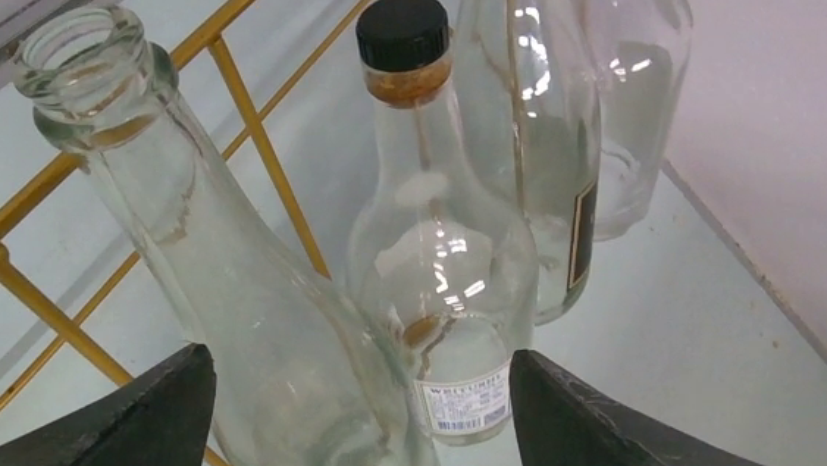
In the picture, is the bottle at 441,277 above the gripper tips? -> yes
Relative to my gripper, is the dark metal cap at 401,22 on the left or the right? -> right
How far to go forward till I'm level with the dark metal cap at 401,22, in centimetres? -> ~10 cm
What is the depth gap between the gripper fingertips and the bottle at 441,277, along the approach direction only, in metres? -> ~0.10 m
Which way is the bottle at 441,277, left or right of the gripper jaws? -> right
